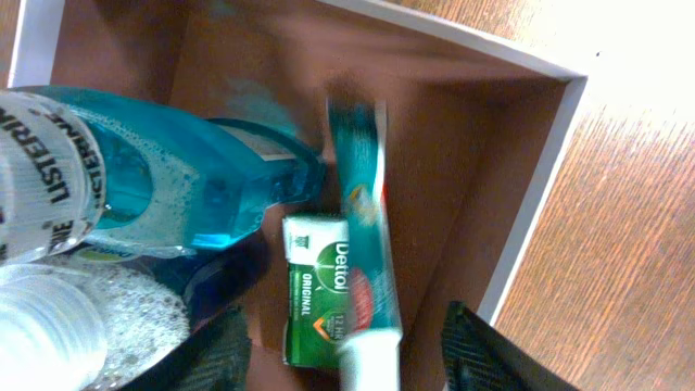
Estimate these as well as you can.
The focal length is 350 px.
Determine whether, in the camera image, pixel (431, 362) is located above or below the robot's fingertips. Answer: Pixel (431, 362) appears below the robot's fingertips in the camera image.
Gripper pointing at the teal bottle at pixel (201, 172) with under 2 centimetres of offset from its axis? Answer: no
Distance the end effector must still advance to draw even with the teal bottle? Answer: 0.6 centimetres from the fingertips.
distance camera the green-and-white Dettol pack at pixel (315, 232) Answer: 18.6 centimetres.
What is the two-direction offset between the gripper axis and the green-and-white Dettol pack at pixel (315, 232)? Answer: Move the gripper 1.7 centimetres left and 2.7 centimetres down.
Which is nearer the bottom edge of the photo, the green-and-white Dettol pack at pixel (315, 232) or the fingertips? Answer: The fingertips are closer to the bottom edge than the green-and-white Dettol pack at pixel (315, 232).
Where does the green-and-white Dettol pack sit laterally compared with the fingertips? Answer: Approximately 1.7 centimetres left.
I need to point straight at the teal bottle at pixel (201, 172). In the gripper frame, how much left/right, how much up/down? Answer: The in-plane displacement from the gripper axis to the teal bottle at pixel (201, 172) amounts to 3.4 centimetres left and 4.1 centimetres up.
